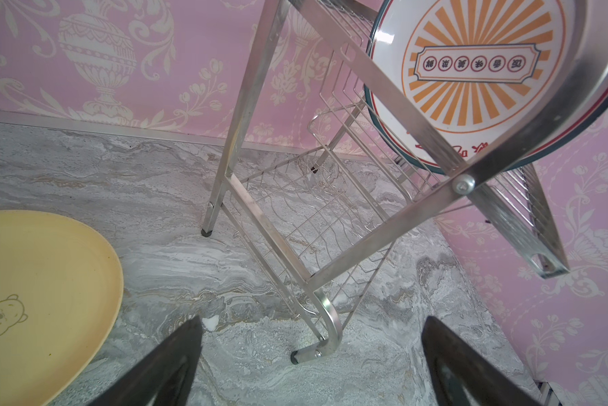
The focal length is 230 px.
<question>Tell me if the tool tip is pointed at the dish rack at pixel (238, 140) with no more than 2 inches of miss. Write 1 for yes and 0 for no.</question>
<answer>0</answer>
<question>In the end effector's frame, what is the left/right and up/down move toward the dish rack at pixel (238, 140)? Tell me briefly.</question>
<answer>Move the gripper 2.9 inches left and 1.3 inches up.</answer>
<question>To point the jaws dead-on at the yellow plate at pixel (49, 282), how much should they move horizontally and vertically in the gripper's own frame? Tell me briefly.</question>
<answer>Move the gripper 11.4 inches left and 4.0 inches down.</answer>
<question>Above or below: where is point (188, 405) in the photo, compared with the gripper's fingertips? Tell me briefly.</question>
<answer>In the photo, point (188, 405) is below the gripper's fingertips.</answer>
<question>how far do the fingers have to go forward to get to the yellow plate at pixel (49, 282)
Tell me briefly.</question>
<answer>5.1 inches from the fingertips.</answer>
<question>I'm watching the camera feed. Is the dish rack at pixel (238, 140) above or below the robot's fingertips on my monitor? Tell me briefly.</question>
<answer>The dish rack at pixel (238, 140) appears above the robot's fingertips in the image.</answer>
